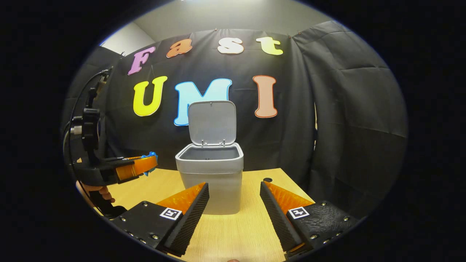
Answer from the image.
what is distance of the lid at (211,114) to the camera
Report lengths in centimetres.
Measured from the camera, the lid at (211,114) is 42.9 centimetres away.
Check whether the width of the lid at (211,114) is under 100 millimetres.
no
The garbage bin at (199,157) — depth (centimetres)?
The garbage bin at (199,157) lies at roughly 46.6 centimetres from the camera.
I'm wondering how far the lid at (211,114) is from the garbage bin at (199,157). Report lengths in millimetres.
Measured point to point, the garbage bin at (199,157) and the lid at (211,114) are 209 millimetres apart.
